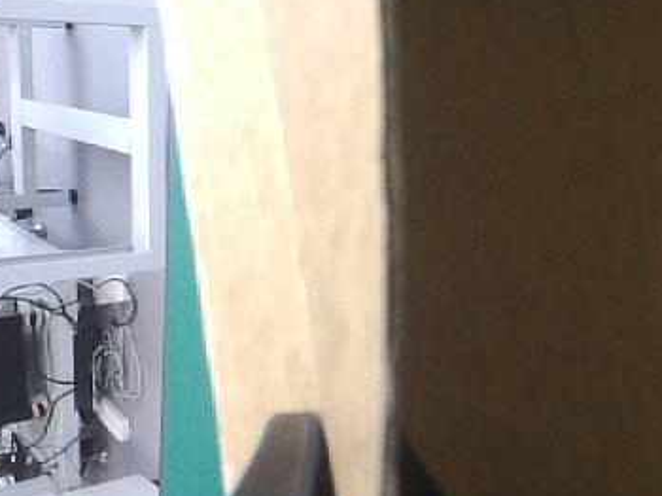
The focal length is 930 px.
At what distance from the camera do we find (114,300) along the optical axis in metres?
2.472

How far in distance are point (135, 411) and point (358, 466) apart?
247.1cm

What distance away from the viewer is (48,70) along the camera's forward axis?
2827 mm

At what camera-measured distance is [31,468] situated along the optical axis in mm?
2703

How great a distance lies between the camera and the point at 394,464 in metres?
0.099

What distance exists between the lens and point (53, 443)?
2637mm

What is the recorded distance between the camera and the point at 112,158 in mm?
2462

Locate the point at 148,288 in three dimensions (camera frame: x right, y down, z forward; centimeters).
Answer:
(-45.9, 10.2, 235.3)

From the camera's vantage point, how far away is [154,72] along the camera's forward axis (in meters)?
2.010

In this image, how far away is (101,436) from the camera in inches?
103.95

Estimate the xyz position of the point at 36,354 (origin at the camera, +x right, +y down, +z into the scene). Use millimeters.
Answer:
(-819, 298, 2616)

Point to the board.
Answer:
[638,205]
